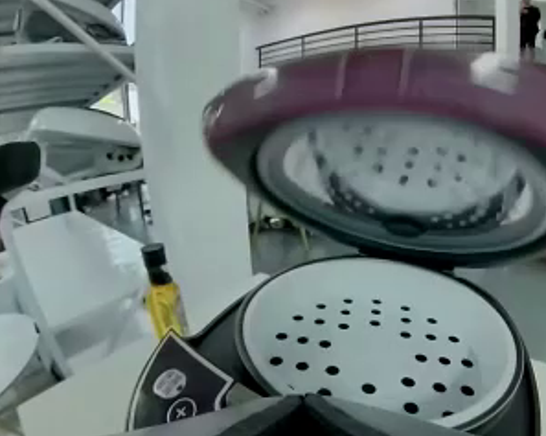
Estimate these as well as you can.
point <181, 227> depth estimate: 0.846 meters.
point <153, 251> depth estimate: 0.365 meters.
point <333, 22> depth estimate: 6.016 meters.
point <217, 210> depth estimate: 0.908 meters.
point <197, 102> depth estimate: 0.787 meters.
